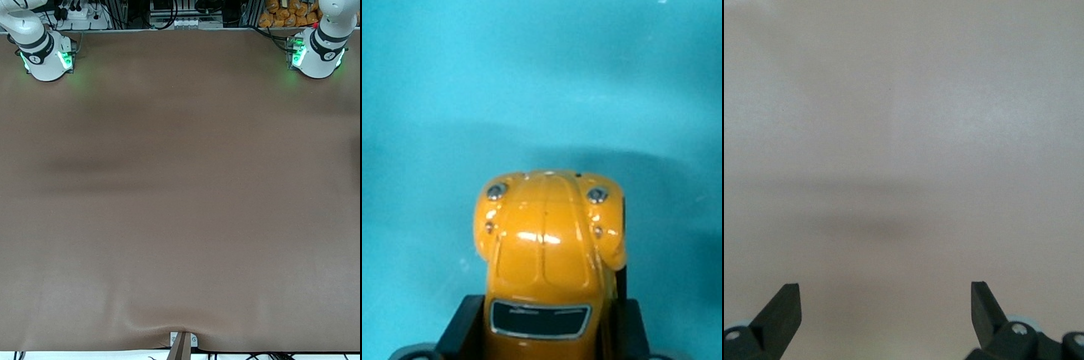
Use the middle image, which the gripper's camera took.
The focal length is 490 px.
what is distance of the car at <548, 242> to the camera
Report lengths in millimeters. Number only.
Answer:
138
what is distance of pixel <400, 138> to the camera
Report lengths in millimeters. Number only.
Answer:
224
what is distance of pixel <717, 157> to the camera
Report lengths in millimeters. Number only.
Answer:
189
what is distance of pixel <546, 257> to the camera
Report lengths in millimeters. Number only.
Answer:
138
